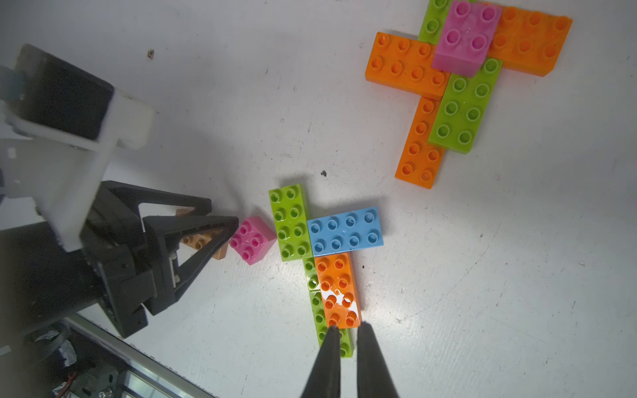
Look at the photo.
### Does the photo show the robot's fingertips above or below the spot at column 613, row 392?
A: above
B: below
A

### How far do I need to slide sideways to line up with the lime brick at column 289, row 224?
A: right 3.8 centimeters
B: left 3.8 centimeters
B

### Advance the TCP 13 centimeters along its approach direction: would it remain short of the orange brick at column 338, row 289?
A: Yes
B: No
B

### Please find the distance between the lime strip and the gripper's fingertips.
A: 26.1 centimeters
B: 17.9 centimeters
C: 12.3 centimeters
C

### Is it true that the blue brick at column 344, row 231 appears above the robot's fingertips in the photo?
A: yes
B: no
A

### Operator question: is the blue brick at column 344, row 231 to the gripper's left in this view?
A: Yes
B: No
B

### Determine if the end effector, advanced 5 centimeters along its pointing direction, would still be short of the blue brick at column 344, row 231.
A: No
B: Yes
B

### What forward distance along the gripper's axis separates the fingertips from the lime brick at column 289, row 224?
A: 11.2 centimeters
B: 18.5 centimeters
A

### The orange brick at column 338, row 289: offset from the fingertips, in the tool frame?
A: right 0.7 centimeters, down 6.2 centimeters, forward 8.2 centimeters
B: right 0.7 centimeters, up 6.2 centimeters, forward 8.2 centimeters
A

